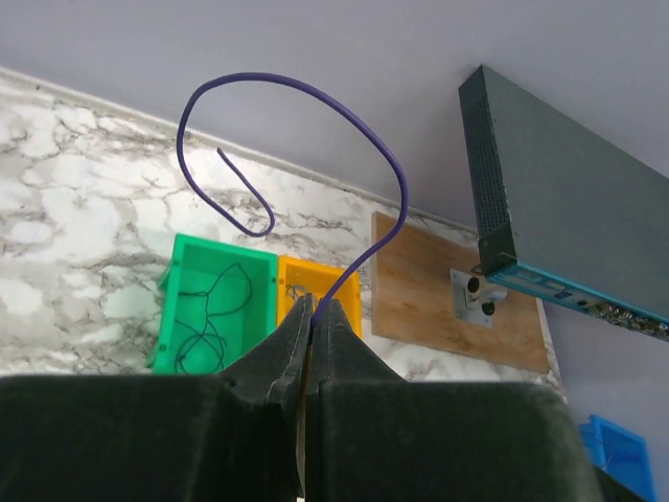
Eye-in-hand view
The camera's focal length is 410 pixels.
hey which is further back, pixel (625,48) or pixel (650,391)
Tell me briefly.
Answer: Pixel (650,391), it's more distant.
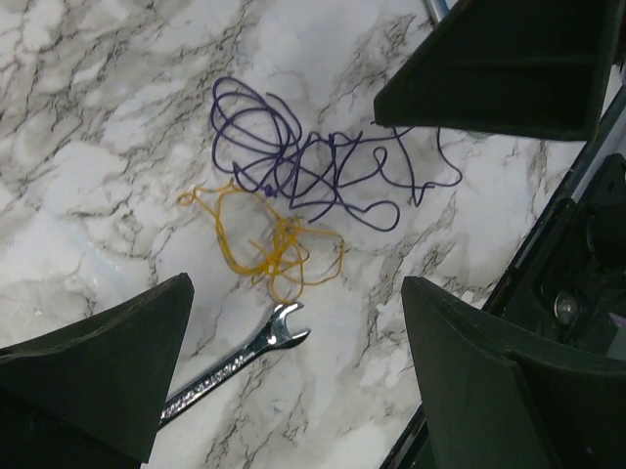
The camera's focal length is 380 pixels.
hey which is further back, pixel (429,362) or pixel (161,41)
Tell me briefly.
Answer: Pixel (161,41), it's more distant.
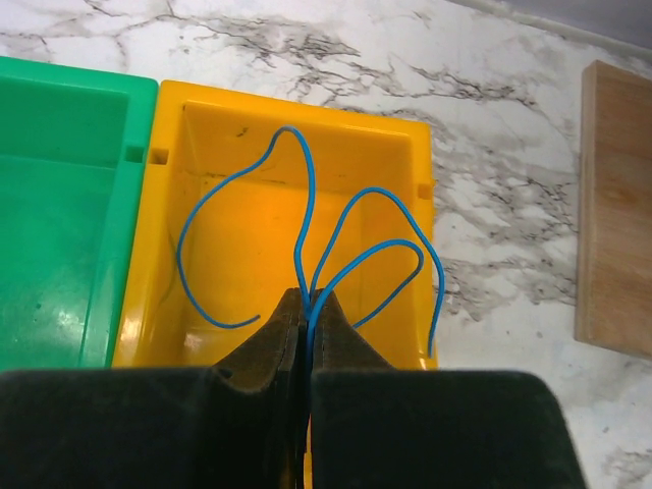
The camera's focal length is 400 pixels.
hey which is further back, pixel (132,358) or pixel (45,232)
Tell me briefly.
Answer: Pixel (45,232), it's more distant.
